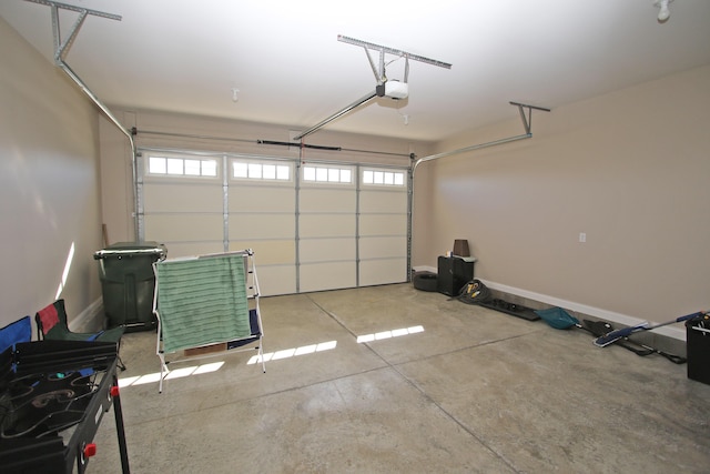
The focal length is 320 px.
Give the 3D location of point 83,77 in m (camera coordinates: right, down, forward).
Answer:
(-3.04, -1.79, 3.57)

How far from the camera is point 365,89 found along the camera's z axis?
3918 millimetres

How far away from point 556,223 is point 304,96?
3.99m

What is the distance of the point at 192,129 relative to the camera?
520 cm

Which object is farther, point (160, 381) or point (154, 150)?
point (154, 150)

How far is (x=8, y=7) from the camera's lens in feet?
7.66

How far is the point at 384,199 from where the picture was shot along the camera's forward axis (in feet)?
22.1

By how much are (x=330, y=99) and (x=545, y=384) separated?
402 centimetres

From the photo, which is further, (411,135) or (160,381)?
(411,135)

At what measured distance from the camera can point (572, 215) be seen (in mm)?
4449

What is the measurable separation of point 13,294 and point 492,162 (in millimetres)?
6252

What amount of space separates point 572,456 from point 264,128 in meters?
5.76

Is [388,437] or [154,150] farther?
[154,150]

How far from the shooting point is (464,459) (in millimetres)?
1992

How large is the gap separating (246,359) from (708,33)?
16.6ft

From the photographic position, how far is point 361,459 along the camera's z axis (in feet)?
6.51

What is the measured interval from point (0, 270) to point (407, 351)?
3.56m

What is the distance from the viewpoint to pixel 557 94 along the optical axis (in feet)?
13.3

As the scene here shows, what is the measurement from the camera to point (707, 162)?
3.25 metres

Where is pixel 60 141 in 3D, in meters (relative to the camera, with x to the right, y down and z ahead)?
(-3.13, -1.01, 3.39)

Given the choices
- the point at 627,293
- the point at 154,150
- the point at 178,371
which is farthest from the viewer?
the point at 154,150

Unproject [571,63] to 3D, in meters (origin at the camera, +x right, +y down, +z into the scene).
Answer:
(2.16, -1.72, 3.17)

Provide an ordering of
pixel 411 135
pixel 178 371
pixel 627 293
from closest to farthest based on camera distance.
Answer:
1. pixel 178 371
2. pixel 627 293
3. pixel 411 135
